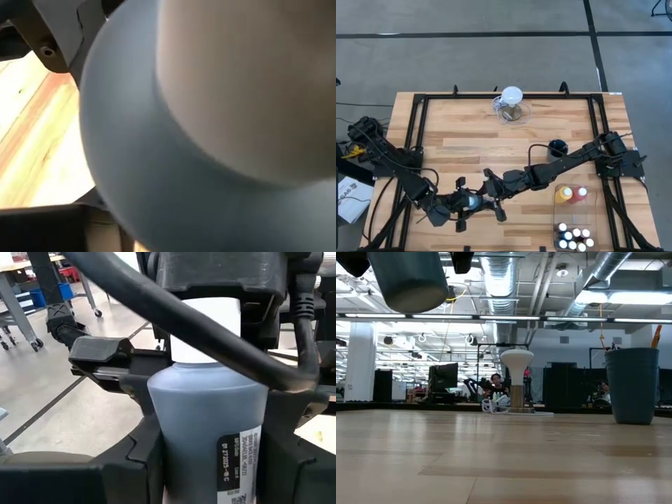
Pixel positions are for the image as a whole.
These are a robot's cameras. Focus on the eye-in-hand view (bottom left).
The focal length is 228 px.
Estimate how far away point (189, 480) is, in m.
0.079
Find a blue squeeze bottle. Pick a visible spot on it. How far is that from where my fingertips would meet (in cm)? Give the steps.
Where the fingertips would meet: pixel (207, 417), depth ≈ 10.9 cm
Blue squeeze bottle: pixel (202, 426), depth ≈ 7.4 cm
Ahead = object depth − fingertip depth = 7.4 − 10.9 = -3.5 cm
Right of the fingertips ≈ -0.5 cm
Down from the fingertips ≈ -0.3 cm
Straight-line distance = √(ahead² + right² + down²) = √((-3.5)² + (-0.5)² + (-0.3)²) = 3.5 cm
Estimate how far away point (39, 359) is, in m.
2.465
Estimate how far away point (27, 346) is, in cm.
279.0
